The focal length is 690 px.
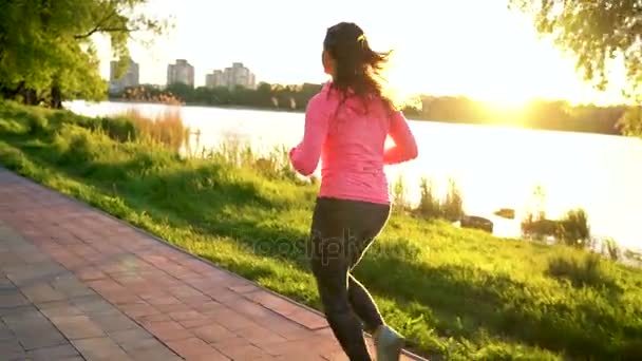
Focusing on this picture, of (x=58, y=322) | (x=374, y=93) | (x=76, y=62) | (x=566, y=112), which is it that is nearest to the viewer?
(x=374, y=93)

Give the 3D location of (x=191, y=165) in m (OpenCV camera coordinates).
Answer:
(-2.45, -0.29, 13.16)

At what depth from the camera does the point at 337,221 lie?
124 inches

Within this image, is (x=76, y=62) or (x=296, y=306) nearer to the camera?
(x=296, y=306)

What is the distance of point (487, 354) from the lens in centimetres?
452

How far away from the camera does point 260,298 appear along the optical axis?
205 inches

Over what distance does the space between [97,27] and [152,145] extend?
17208 millimetres

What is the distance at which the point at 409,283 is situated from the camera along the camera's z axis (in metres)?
6.71

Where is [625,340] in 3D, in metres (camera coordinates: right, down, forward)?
(2.36, 1.24, 5.39)

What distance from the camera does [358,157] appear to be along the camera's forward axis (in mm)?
3105

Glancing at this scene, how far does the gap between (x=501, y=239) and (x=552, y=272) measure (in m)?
3.64

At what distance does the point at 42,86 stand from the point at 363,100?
26.2 m

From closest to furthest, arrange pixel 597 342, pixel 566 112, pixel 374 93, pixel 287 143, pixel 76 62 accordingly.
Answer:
pixel 374 93 → pixel 597 342 → pixel 566 112 → pixel 287 143 → pixel 76 62

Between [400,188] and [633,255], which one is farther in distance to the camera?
[400,188]

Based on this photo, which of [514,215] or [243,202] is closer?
[243,202]

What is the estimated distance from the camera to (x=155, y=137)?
805 inches

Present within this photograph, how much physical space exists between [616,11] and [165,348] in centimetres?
570

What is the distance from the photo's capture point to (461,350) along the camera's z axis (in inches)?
179

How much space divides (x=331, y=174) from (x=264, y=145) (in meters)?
13.6

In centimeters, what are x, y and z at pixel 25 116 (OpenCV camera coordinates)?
(-1033, -224, 2431)

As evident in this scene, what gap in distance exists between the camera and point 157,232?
7.56 m

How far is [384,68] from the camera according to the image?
319 centimetres

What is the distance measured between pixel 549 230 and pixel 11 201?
10.2 m
